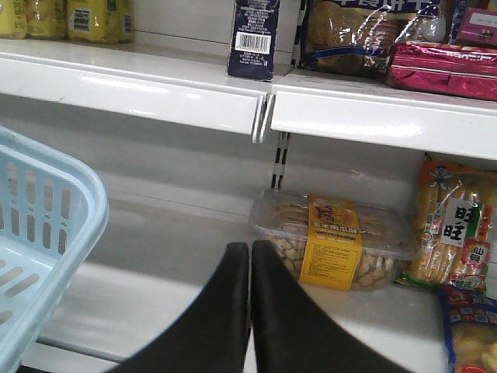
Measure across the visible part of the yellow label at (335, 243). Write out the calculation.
Real size: about 7.2 cm
Edges: (307, 240), (362, 246)
Apparent size = sqrt((362 - 307)^2 + (246 - 240)^2) = 55 px
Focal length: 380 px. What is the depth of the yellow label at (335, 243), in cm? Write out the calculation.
Distance = focal length * real size / apparent size = 380 * 7.2 / 55 = 49.7 cm
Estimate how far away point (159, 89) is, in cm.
30.0
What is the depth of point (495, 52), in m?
0.33
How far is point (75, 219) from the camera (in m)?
0.34
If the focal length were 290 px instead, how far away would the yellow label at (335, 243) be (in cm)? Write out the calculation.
Distance = focal length * real size / apparent size = 290 * 7.2 / 55 = 38.0 cm
